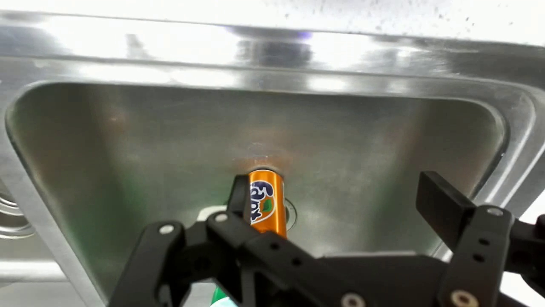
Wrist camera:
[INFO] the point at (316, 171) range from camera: 16.2 inches.
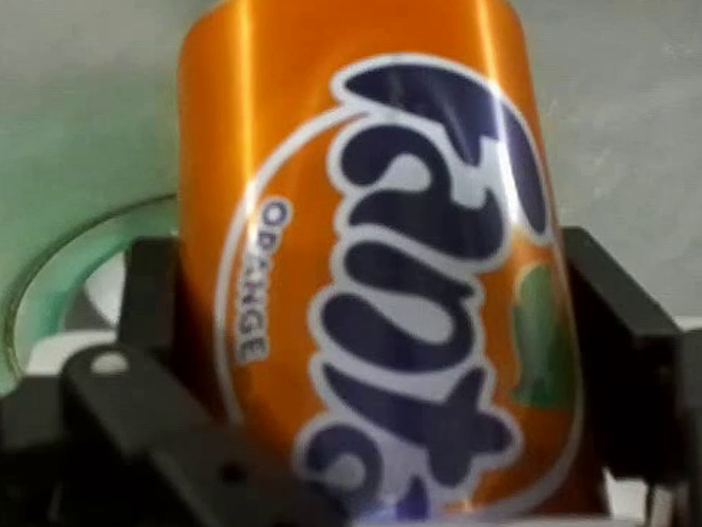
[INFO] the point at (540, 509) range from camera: 5.2 inches.
